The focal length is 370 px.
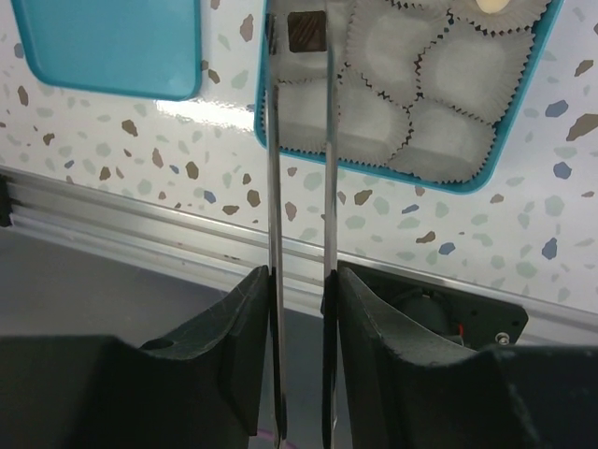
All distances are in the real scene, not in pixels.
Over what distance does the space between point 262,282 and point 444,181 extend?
0.717 ft

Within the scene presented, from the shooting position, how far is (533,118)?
29.0 centimetres

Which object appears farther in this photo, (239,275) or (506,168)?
(239,275)

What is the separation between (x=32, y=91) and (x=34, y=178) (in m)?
0.10

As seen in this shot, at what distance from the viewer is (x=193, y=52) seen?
1.059 feet

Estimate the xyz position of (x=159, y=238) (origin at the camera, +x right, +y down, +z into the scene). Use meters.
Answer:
(-0.172, 0.010, 0.428)

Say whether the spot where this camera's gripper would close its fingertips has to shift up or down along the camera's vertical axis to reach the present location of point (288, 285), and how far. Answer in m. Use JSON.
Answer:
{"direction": "down", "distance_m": 0.044}

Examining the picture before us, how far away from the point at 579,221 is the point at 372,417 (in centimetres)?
33.3

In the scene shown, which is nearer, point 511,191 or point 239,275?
point 511,191

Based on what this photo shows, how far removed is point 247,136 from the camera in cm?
35.2

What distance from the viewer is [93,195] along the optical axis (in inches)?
16.67

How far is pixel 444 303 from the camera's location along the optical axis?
1.208 ft

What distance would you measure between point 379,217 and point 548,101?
0.538ft

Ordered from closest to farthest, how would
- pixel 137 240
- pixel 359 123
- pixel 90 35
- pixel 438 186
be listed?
pixel 438 186, pixel 359 123, pixel 90 35, pixel 137 240

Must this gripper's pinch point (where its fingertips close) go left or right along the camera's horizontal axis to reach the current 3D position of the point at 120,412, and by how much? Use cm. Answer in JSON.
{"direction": "left", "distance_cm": 1.8}

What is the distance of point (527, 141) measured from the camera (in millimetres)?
299

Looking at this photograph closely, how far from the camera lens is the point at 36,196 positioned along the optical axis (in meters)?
0.44

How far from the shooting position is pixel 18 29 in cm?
35.5

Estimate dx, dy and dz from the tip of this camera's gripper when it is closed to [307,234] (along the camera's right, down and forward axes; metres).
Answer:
(0.003, -0.014, 0.233)

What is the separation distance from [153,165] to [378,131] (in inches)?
9.38

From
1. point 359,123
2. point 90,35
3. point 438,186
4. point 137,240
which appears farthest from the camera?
point 137,240

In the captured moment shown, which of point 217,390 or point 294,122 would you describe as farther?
point 294,122

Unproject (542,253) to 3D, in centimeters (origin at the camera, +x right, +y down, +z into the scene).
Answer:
(21.7, 2.2, 33.5)

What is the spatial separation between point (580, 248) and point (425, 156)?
16.6cm

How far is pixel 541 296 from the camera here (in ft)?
1.16

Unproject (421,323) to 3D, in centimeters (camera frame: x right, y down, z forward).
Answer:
(10.4, 8.3, 32.9)

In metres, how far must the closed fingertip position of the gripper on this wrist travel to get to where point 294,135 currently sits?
0.20
